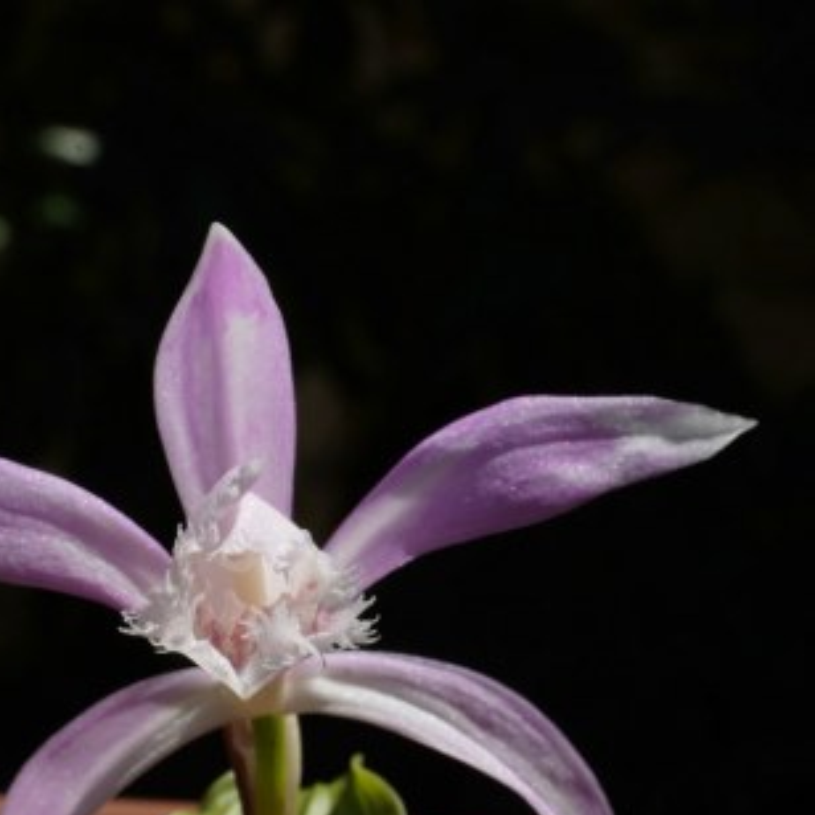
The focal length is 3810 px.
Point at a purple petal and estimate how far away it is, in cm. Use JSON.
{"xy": [522, 474], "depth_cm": 30.1}
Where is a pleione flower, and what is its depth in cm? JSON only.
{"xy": [271, 583], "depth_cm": 31.0}
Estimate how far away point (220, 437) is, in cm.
31.6
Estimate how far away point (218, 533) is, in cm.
30.9
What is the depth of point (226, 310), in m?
0.313
